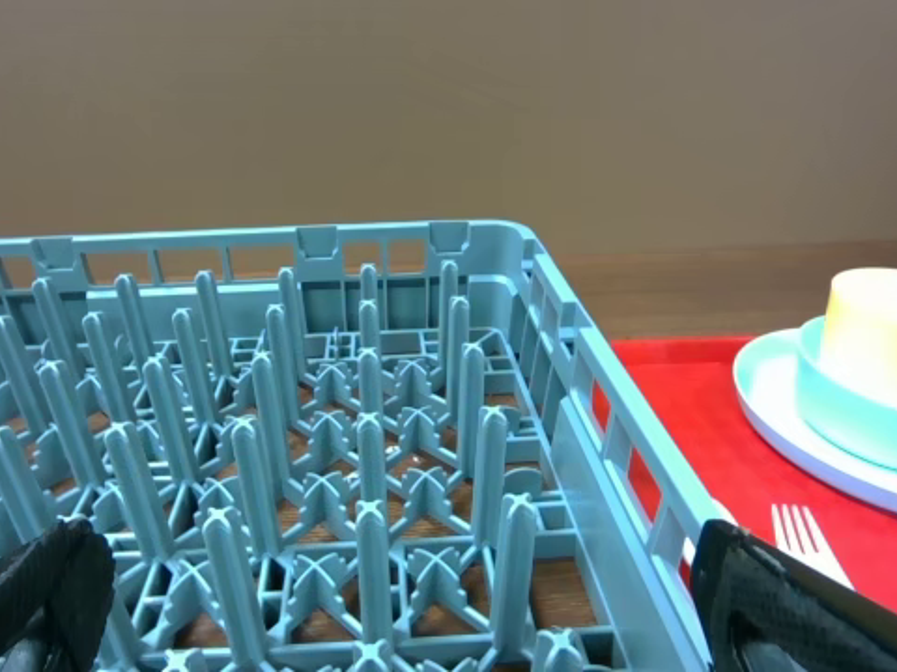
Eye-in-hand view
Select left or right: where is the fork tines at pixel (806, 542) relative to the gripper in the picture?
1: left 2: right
2
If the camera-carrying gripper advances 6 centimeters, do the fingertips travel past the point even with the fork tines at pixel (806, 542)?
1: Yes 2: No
2
